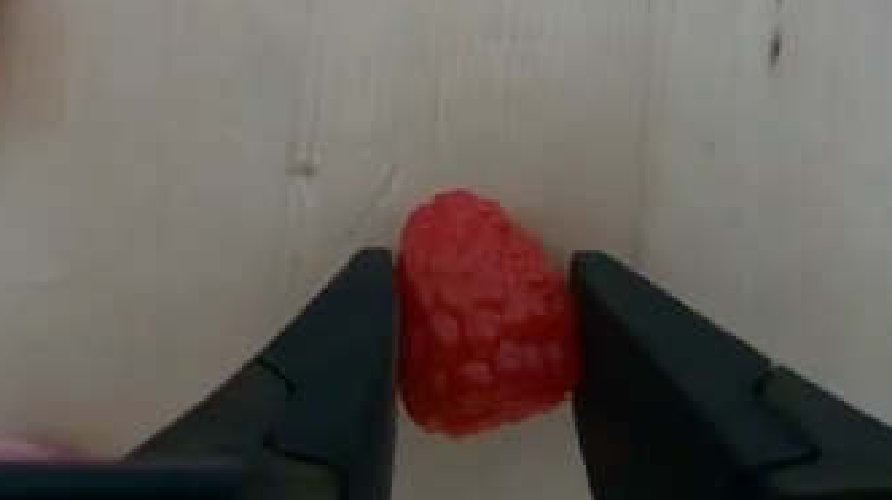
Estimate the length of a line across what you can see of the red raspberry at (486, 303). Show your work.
Actual size ~ 2.8 cm
Endpoints: (484, 196), (490, 430)
Size in pixels = sqrt((490 - 484)**2 + (430 - 196)**2) = 234 px
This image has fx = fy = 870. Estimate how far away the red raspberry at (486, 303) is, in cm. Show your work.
Depth = focal length * actual size / size in pixels = 870 * 2.8 / 234 = 10.4 cm
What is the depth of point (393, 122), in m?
0.122
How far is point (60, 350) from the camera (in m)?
0.125
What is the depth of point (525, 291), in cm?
10.0
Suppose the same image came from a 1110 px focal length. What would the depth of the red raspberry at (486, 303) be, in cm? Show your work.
Depth = focal length * actual size / size in pixels = 1110 * 2.8 / 234 = 13.3 cm
